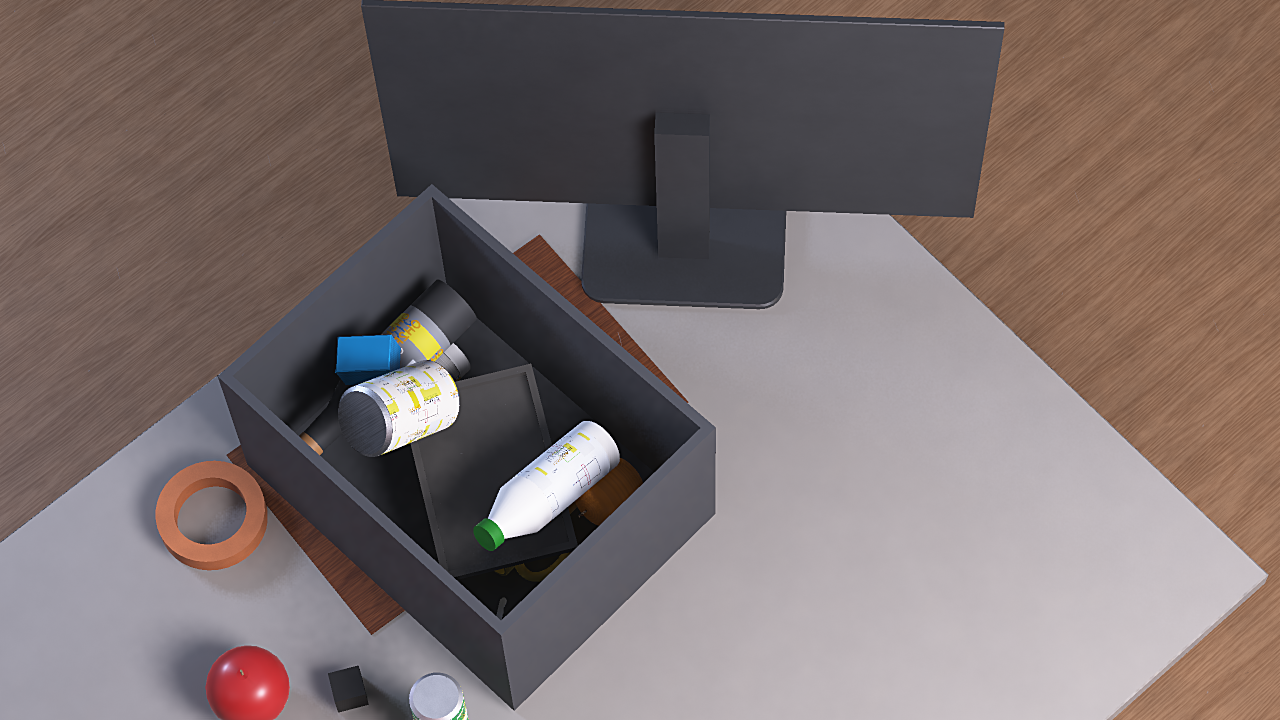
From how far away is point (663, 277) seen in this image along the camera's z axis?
3.35m

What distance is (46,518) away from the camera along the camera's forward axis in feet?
10.66

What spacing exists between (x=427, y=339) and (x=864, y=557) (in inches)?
20.05

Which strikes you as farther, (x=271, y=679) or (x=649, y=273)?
(x=649, y=273)

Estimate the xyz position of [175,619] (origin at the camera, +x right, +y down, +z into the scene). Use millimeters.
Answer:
(-482, 269, 3198)

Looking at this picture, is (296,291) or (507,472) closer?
(507,472)

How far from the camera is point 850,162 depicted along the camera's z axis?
10.491 ft

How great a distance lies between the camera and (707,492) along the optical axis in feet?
10.37

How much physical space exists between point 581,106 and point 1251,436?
3.966 feet

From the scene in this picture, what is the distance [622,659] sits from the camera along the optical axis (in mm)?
3169

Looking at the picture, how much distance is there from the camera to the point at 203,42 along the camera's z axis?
13.792 feet

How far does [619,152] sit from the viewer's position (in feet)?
10.51

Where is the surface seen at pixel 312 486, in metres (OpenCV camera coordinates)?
(-0.330, 0.128, 3.105)

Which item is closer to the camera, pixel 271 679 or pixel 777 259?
pixel 271 679

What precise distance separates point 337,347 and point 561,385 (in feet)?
0.85

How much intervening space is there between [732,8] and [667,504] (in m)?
1.29

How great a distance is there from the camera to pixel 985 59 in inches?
118.09
